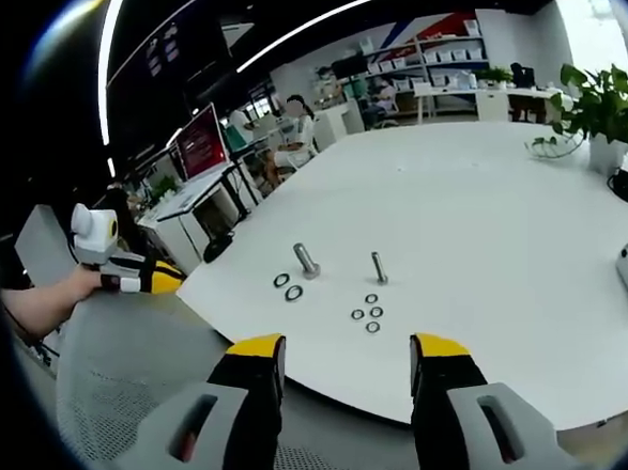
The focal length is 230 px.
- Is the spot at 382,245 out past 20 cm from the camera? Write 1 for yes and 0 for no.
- 1
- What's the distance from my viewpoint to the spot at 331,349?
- Approximately 28 cm.
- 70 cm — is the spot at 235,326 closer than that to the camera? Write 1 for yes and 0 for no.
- 1
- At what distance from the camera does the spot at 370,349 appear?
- Roughly 25 cm.
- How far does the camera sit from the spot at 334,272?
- 40 cm.
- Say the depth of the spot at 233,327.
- 38 cm, roughly.
